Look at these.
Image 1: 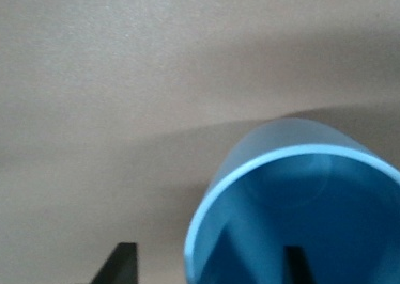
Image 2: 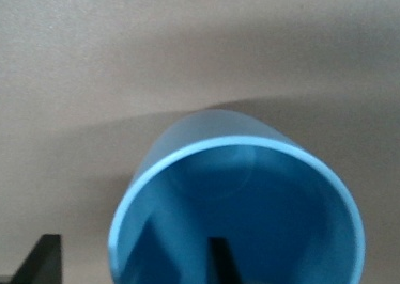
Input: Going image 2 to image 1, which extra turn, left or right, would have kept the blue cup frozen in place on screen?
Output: right
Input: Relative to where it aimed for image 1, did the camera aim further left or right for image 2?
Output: right
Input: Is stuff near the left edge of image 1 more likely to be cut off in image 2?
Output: yes
